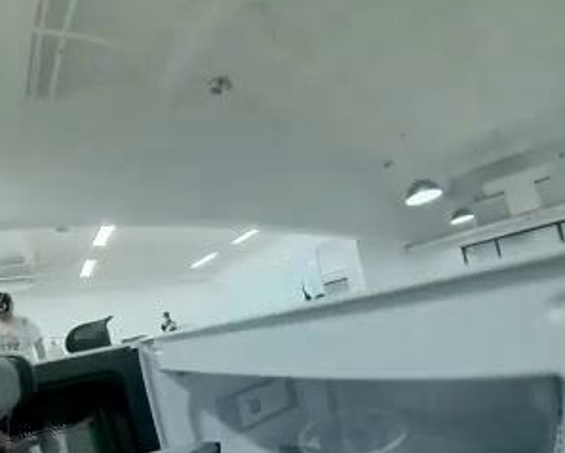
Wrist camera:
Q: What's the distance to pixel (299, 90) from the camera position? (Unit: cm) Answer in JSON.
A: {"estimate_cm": 305.8}
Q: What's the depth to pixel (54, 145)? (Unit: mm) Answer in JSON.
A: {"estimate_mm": 2082}
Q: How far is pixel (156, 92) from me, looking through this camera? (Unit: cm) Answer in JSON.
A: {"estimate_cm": 256.2}
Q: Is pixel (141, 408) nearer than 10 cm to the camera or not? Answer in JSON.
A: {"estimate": false}
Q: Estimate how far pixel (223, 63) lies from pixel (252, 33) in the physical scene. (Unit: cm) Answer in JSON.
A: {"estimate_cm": 37.1}
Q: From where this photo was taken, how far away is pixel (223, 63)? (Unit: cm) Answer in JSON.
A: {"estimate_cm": 256.1}
